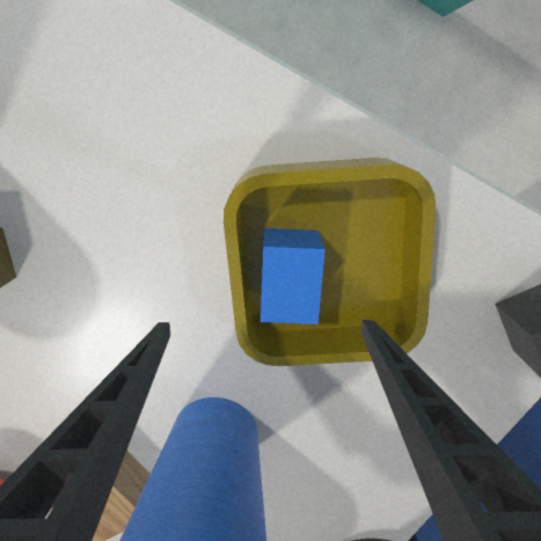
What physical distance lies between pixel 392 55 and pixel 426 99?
0.404 feet

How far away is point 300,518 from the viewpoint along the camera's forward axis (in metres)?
0.282

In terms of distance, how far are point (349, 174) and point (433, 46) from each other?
2.818ft

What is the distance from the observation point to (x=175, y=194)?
0.649 feet

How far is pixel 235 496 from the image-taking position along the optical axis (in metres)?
0.182

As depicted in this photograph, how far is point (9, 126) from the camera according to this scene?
0.611 feet

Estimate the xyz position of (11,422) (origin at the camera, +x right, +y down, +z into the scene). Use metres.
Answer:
(-0.161, 0.094, 0.252)

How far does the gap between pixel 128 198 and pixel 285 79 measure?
3.75 inches

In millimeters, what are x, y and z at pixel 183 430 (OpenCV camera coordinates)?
(-47, 86, 220)

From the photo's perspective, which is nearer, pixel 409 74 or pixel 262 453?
pixel 262 453

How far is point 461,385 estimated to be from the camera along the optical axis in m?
0.240

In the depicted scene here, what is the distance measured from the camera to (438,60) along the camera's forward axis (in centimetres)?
84.6

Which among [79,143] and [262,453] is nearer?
[79,143]

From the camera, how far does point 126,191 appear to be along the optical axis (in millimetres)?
197

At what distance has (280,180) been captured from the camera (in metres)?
0.168

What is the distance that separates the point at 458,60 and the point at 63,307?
3.080 ft

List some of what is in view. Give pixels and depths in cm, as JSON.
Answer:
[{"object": "tray", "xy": [358, 255], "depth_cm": 20.6}, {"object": "block", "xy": [291, 276], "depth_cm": 17.9}, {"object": "cup", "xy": [199, 503], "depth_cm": 17.2}]

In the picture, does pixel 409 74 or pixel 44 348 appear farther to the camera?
pixel 409 74
